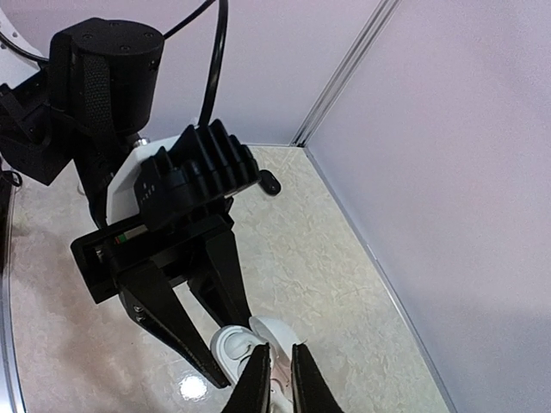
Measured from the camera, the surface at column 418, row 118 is 56.2 centimeters away.
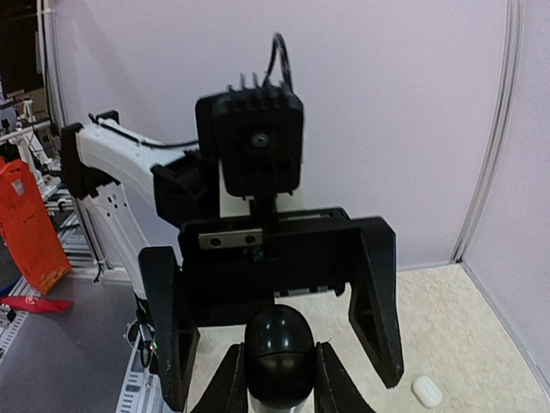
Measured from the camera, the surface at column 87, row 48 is 44.8 centimeters away.
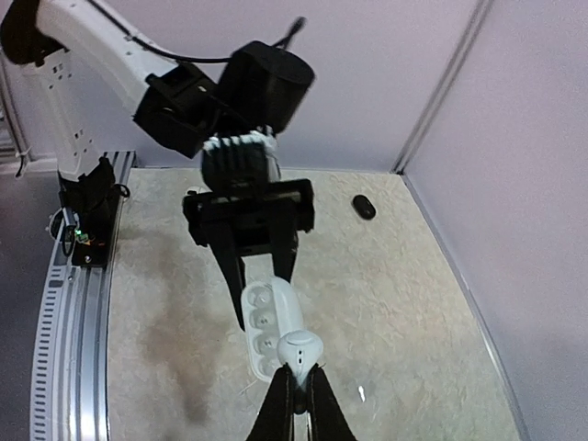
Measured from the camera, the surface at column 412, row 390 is 45.5 centimeters away.
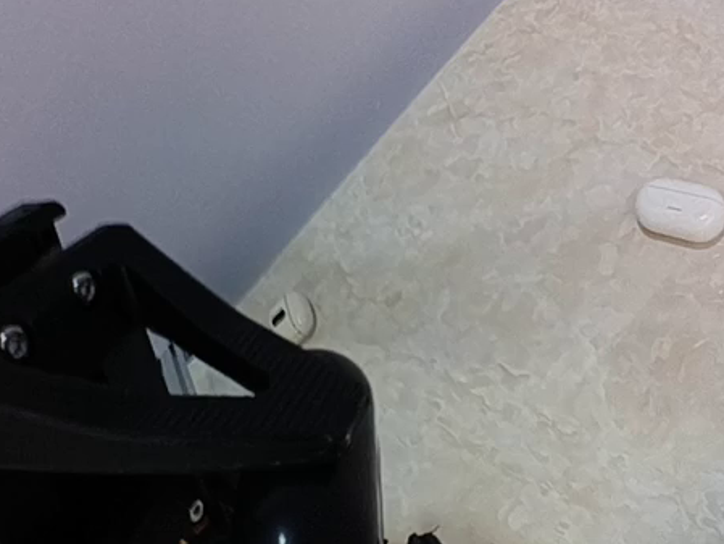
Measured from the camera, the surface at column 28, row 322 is 9.2 centimeters away.
